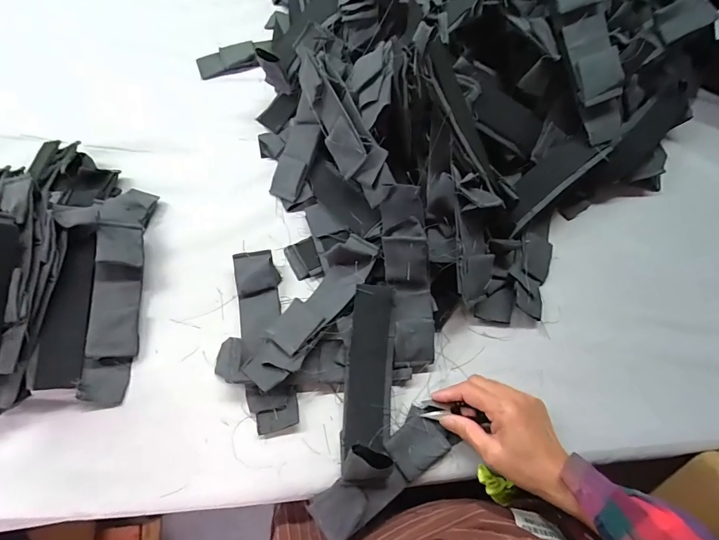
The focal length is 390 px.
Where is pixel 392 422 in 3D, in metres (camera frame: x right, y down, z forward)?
(0.036, 0.163, 0.413)

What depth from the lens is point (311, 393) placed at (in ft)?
1.383

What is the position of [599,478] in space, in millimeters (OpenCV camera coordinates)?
(214, 185, 345)

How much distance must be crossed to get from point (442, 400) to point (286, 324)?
0.594ft

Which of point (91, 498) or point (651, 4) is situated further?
point (651, 4)

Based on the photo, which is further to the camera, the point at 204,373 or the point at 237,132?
the point at 237,132

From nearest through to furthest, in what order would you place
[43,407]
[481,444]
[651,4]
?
[481,444], [43,407], [651,4]

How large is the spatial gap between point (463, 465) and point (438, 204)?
0.886 ft

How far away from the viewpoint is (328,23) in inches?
19.25

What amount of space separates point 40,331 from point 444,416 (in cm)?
41.7

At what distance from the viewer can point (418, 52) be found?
0.329 m

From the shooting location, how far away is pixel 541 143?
47.3 cm

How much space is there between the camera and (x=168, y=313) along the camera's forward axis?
0.451 meters

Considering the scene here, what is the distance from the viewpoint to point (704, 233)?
78.2cm

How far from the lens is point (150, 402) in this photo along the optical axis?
0.416 m

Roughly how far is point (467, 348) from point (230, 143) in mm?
419

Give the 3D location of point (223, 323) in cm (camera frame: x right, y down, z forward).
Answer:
(-15.7, 6.2, 44.9)

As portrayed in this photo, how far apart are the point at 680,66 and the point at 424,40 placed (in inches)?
16.74

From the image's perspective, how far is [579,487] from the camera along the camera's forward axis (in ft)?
1.083

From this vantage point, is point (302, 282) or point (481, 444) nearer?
point (481, 444)

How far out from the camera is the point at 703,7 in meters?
0.445

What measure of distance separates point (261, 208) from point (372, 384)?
0.263 m

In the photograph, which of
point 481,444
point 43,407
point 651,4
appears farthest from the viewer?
point 651,4
